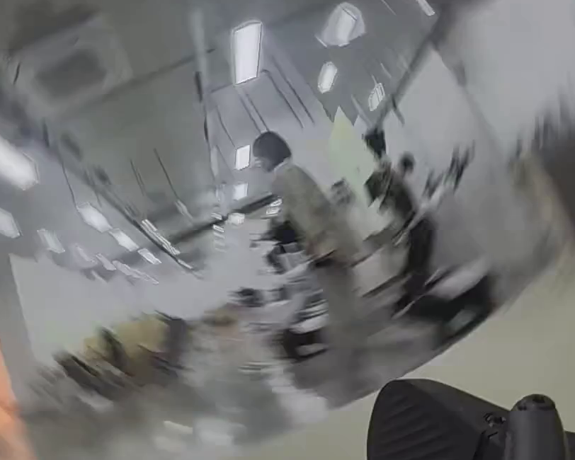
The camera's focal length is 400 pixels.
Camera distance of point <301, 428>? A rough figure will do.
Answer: 40 inches
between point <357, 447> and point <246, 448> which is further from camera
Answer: Point <246, 448>
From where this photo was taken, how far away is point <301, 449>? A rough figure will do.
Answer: 34 inches
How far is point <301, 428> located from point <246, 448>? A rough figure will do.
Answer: 6 inches
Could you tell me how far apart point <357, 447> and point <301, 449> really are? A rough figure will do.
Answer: 6 inches
